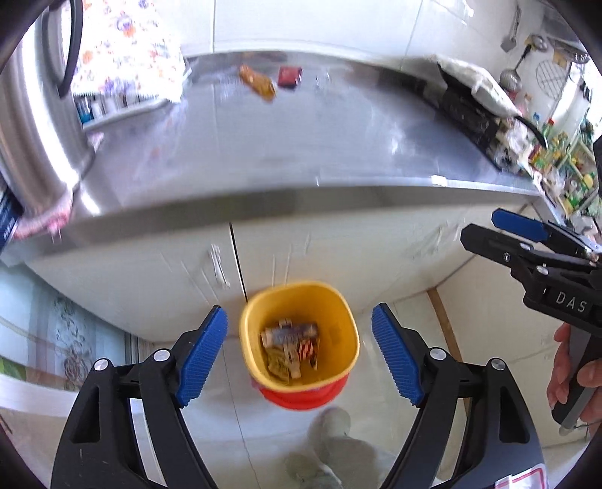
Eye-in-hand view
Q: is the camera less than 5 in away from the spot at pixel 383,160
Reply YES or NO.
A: NO
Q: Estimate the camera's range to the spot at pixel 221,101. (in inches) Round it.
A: about 12 in
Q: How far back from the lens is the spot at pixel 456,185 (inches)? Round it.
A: about 11 in
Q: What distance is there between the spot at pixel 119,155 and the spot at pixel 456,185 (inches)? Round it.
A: about 19 in
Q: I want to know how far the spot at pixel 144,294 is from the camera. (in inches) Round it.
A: about 15 in
